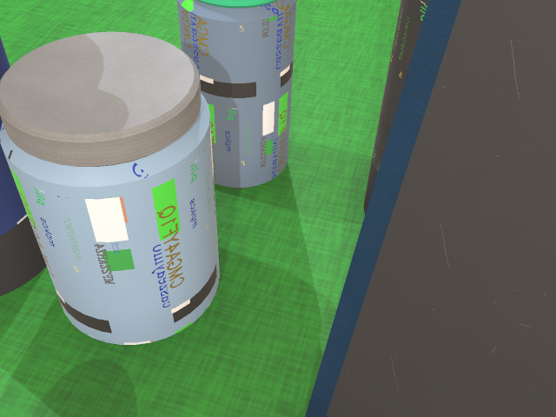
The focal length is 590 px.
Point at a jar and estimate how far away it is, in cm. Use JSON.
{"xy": [116, 181], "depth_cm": 21.7}
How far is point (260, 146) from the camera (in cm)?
35.4
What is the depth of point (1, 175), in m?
0.277
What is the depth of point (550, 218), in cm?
17.0
